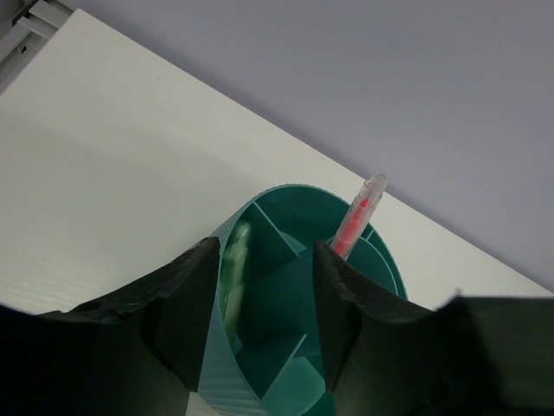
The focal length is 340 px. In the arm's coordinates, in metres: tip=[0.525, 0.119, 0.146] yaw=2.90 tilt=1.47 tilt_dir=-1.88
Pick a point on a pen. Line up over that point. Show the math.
Pen: pixel (364, 204)
Spot straight below the gripper: (169, 314)
Error right in the image ≈ 0.036 m
Error up in the image ≈ 0.021 m
Image right, in the arm's axes = (cos(yaw), sin(yaw)) = (cos(2.90), sin(2.90)) = (-0.971, 0.239)
Image up, in the arm's axes = (-sin(yaw), cos(yaw)) = (-0.239, -0.971)
Move = error right × image right + error up × image up = 0.036 × (-0.971, 0.239) + 0.021 × (-0.239, -0.971) = (-0.040, -0.012) m
New position = tip + move = (0.525, 0.119) + (-0.040, -0.012) = (0.485, 0.107) m
Distance to move = √((-0.040)² + (-0.012)²) = 0.042 m
Lined up to begin with (within 0.02 m)? 0.042 ≥ 0.02, so no
